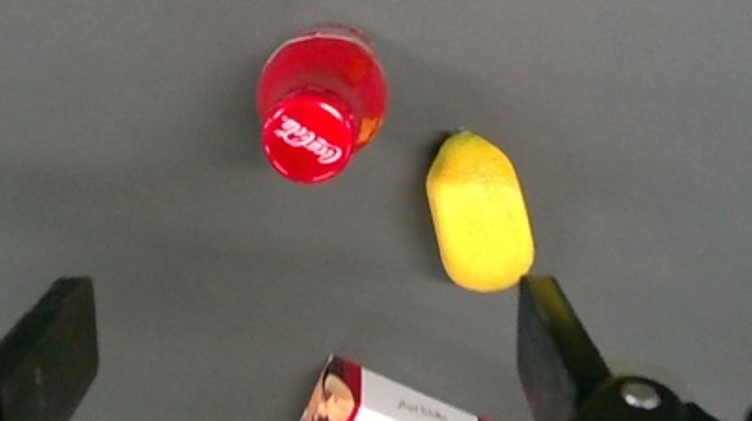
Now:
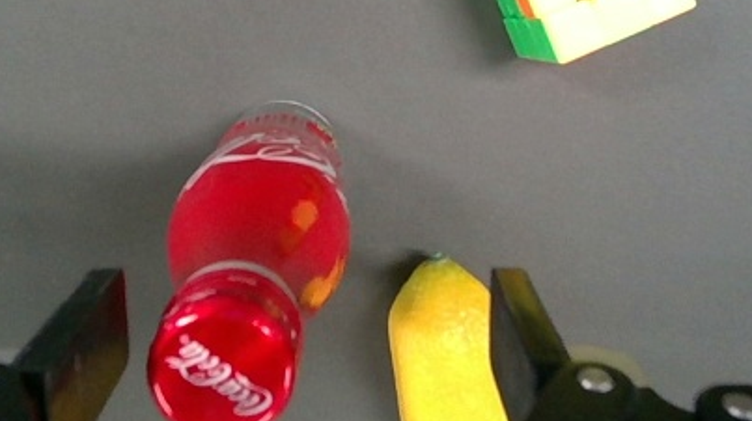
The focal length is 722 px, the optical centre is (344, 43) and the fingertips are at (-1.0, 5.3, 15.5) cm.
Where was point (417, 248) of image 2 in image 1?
[445, 129]
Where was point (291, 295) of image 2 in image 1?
[345, 105]
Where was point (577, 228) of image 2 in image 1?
[574, 104]
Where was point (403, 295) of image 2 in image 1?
[436, 162]
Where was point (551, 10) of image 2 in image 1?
out of view
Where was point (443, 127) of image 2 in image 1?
[458, 30]
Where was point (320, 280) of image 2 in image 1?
[368, 120]
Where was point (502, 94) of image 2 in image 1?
out of view
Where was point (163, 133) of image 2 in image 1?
[235, 52]
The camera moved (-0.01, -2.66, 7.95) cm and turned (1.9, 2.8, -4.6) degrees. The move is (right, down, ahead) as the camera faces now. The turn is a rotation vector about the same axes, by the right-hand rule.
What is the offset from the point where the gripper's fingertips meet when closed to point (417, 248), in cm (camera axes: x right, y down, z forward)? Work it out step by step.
In image 1: (445, 129)
Lens distortion: small
Without the rotation = (445, 129) rotated by (-1.9, -2.8, 4.6) degrees = (402, 159)
Disparity in y = 159 - 248 = -89 px
Pixels from centre = 159 - 43 = 116 px
Depth = (focal length × move down - pixels from centre × move ahead) / disparity = (722 × (-2.66) - 116 × 7.95) / (-89) = (-1920.52 - 922.2) / (-89) = -2842.72 / (-89) = 31.9 cm
Right of the camera = (x - centre x) × depth / focal length = (417 - 344) × 31.9 / 722 = 3.2 cm
Down from the camera = (y - centre y) × depth / focal length = (248 - 43) × 31.9 / 722 = 9.1 cm
From the fingertips = (right, down, depth) - fingertips = (3.2, 9.1, 31.9) - (-1.0, 5.3, 15.5) = (4.2, 3.8, 16.4) cm
Is that point where the fingertips would close? no
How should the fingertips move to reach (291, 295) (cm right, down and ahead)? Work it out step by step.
In image 1: (345, 105)
Lens distortion: small
Without the rotation = (345, 105) rotated by (-1.9, -2.8, 4.6) degrees = (304, 128)
Disparity in y = 128 - 295 = -167 px
Pixels from centre = 128 - 43 = 85 px
Depth = (focal length × move down - pixels from centre × move ahead) / disparity = (722 × (-2.66) - 85 × 7.95) / (-167) = (-1920.52 - 675.75) / (-167) = -2596.27 / (-167) = 15.5 cm
Right of the camera = (x - centre x) × depth / focal length = (291 - 344) × 15.5 / 722 = -1.1 cm
Down from the camera = (y - centre y) × depth / focal length = (295 - 43) × 15.5 / 722 = 5.4 cm
From the fingertips = (right, down, depth) - fingertips = (-1.1, 5.4, 15.5) - (-1.0, 5.3, 15.5) = (-0.1, 0.1, 0.0) cm
Is that point where the fingertips would close? yes
